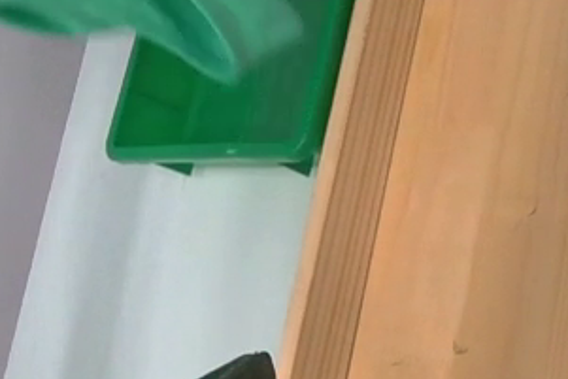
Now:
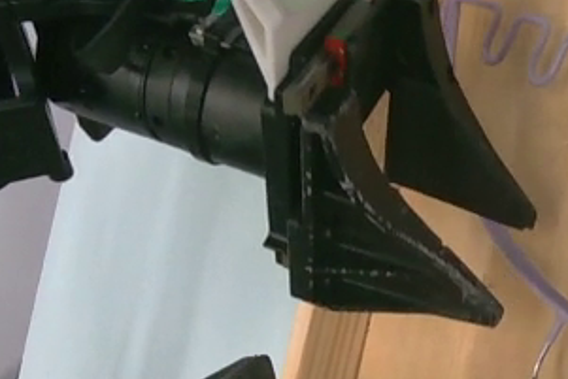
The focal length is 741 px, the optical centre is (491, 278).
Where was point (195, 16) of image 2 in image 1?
moved
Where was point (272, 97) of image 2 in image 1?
moved
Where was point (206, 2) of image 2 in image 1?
moved
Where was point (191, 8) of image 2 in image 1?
moved
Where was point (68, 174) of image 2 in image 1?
moved
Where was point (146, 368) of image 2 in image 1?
out of view
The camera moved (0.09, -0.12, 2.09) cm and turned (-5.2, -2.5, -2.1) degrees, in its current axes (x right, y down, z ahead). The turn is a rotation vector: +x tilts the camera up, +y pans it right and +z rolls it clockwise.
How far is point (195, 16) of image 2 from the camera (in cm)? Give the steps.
Same point in image 1: it moved, so can't triangulate
Depth ≈ 29.3 cm
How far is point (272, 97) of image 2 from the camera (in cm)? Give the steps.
Same point in image 1: it moved, so can't triangulate
Depth ≈ 26.1 cm
